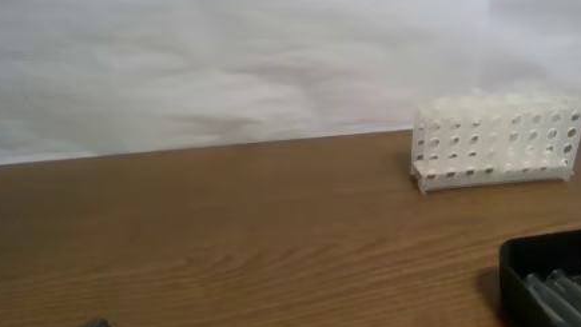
[request] I'd like the distance from the camera to the point at [492, 308]. Give it in millimetres. Use a full sentence.
[reply] From the viewpoint of this photo, the point at [492, 308] is 319 mm away.
[request] Where along the depth axis is the point at [283, 7], counting from the camera in millimetres? Use a full sentence.
[reply] The distance between the camera and the point at [283, 7] comes out to 568 mm.
[request] I'd like the distance from the camera to the point at [281, 283]. Give it in millimetres. Tell me briefly.
[reply] The point at [281, 283] is at a depth of 371 mm.
[request] Please report the distance between the lens and the point at [162, 227]. Give it in millimetres. Tell me briefly.
[reply] The depth at the point at [162, 227] is 467 mm.
